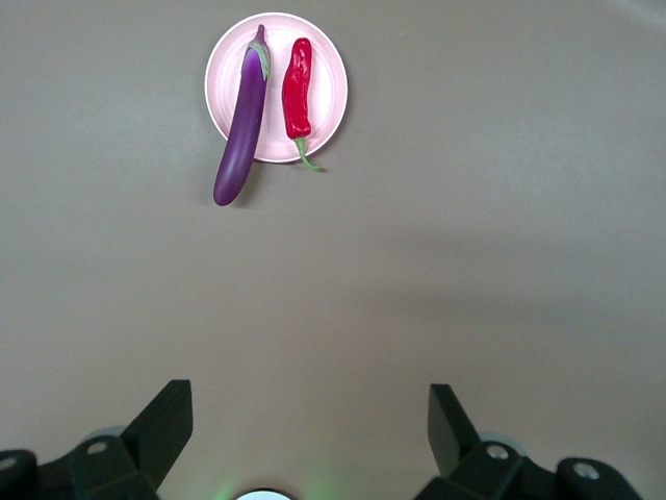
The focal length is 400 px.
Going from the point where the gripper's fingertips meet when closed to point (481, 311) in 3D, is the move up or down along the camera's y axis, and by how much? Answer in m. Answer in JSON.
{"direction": "down", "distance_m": 0.031}

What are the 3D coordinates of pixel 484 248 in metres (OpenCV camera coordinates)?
(0.233, -0.009, 0.633)

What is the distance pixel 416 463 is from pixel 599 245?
1.563ft

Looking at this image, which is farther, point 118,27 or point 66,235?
point 66,235

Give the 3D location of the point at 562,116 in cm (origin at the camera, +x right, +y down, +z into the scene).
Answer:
(33.8, -20.7, 59.8)

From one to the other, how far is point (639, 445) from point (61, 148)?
1068 mm

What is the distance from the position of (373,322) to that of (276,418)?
0.233 metres

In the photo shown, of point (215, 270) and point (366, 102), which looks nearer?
point (366, 102)

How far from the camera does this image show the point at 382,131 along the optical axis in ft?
1.957

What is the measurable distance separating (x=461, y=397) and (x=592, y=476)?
2.092 feet

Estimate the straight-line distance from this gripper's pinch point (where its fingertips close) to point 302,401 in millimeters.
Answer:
545

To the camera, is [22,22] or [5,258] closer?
[22,22]

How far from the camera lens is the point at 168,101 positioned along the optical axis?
1.904 feet

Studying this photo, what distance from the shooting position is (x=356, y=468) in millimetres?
702

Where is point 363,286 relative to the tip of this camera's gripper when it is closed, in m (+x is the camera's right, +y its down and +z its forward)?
(0.054, -0.011, 0.477)

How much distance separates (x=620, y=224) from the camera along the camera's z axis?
0.632m

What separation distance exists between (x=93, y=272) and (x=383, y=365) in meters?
0.484

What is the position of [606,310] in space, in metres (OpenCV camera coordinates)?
(0.445, 0.093, 0.659)

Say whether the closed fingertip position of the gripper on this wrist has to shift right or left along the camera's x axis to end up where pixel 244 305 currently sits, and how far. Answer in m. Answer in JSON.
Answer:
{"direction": "left", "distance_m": 0.136}

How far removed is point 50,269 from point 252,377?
1.173ft

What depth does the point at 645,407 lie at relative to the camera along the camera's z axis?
0.695m

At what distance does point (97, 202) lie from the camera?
0.604m

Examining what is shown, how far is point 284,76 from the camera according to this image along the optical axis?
552 millimetres

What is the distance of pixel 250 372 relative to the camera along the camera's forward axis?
0.663m

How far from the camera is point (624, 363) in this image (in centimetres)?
67.8
